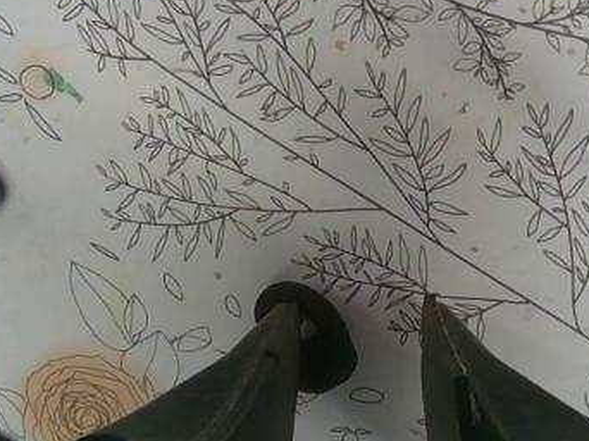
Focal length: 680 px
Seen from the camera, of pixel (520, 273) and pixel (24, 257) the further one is pixel (24, 257).
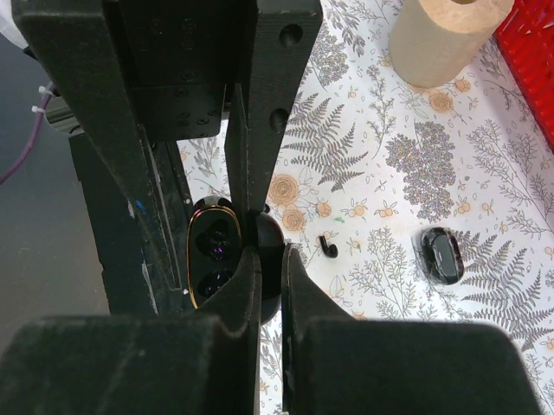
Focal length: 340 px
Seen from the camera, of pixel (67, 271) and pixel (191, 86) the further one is pixel (67, 271).
